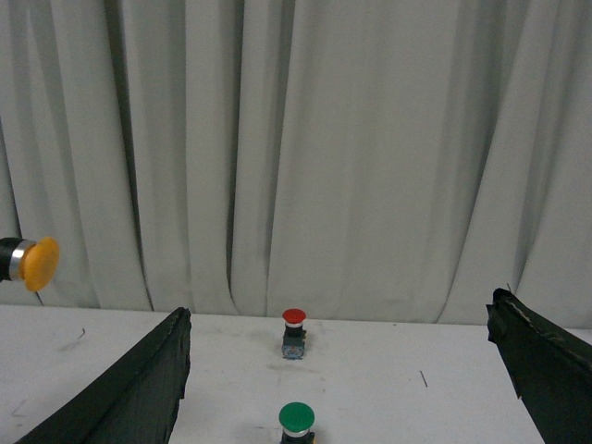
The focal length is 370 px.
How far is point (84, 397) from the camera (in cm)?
6.8
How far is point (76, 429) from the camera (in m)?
0.061
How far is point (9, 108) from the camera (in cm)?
59.5
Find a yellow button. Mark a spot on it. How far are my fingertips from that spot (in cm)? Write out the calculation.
Where the fingertips would meet: at (325, 309), depth: about 10.0 cm
Yellow button: at (38, 267), depth: about 30.3 cm
Forward = object depth - fingertip depth = 30.3 - 10.0 = 20.3 cm
Right of the fingertips: about -22.2 cm
Down from the fingertips: about 1.2 cm
Total distance = sqrt(forward^2 + right^2 + down^2) = sqrt(20.3^2 + (-22.2)^2 + 1.2^2) = 30.1 cm
